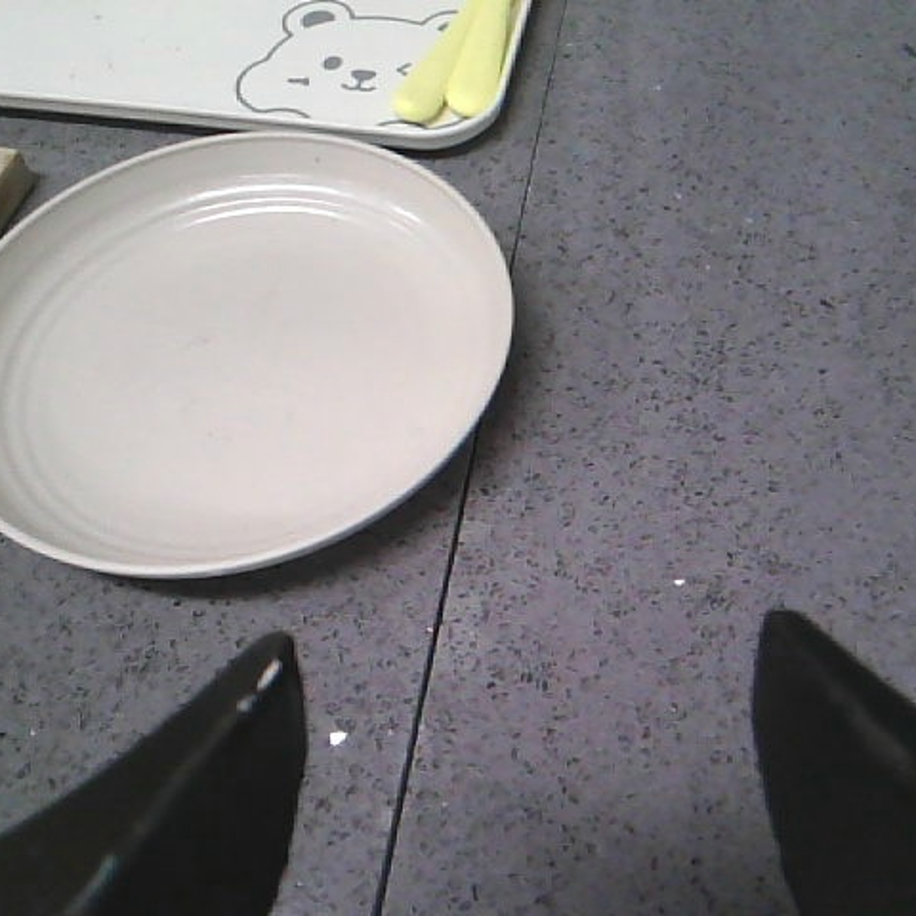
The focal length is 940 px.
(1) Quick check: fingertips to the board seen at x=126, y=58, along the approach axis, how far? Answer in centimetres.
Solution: 39.3 centimetres.
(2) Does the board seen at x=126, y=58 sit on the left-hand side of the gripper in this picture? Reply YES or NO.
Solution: YES.
